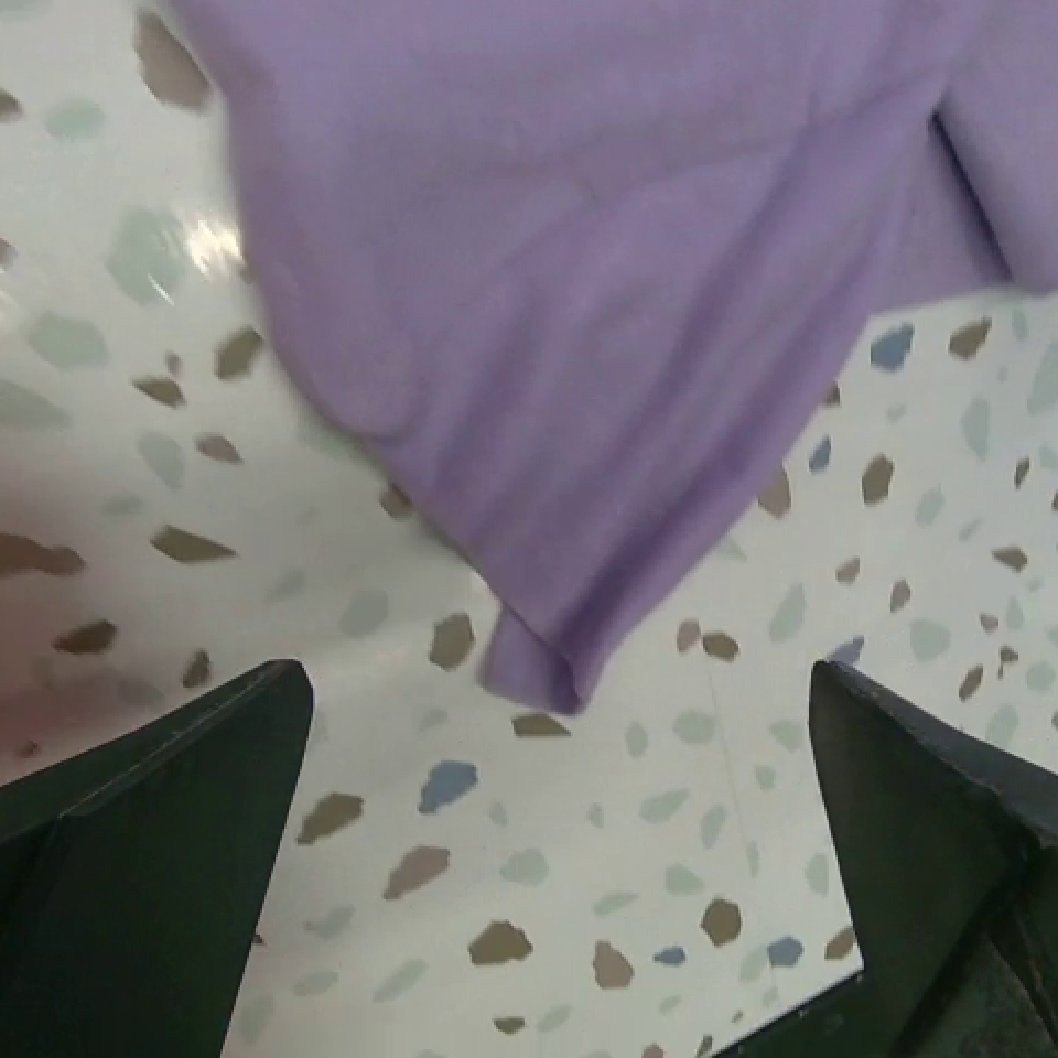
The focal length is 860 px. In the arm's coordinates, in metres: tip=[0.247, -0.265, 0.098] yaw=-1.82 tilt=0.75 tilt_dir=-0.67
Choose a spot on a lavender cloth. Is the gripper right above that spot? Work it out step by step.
Lavender cloth: pixel (576, 247)
Spot straight below the gripper: (447, 572)
Offset right in the picture ≈ 0.036 m
Offset up in the picture ≈ 0.086 m
Picture right, in the arm's axes = (cos(yaw), sin(yaw)) = (cos(-1.82), sin(-1.82)) = (-0.247, -0.969)
Picture up, in the arm's axes = (-sin(yaw), cos(yaw)) = (0.969, -0.247)
Move = offset right × picture right + offset up × picture up = 0.036 × (-0.247, -0.969) + 0.086 × (0.969, -0.247) = (0.074, -0.056) m
Goal = tip + move = (0.247, -0.265) + (0.074, -0.056) = (0.321, -0.321) m
Length of the move = √(0.074² + (-0.056)²) = 0.093 m
Lined up (within 0.02 m)? 0.093 ≥ 0.02, so no
